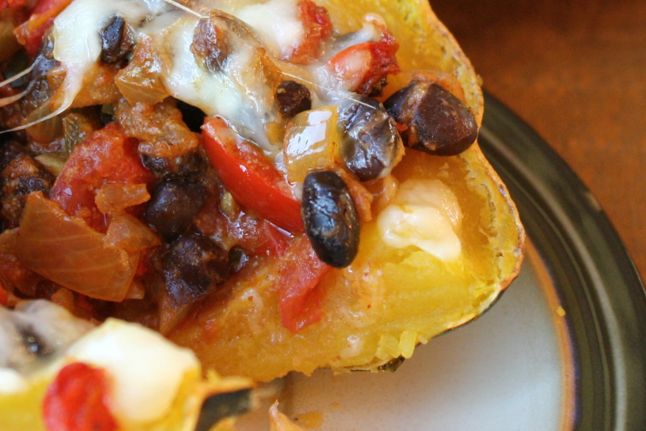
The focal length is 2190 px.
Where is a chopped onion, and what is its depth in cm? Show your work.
Pixel: (72, 253)
Edges: (21, 219), (129, 289)
Size in pixels = √((129 − 21)² + (289 − 219)²) = 129 px
True size ≈ 1.5 cm
Depth = focal length × true size ÷ size in pixels = 2190 × 1.5 ÷ 129 = 25.5 cm
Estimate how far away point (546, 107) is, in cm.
33.8
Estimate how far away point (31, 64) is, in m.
0.27
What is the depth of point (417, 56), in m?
0.27
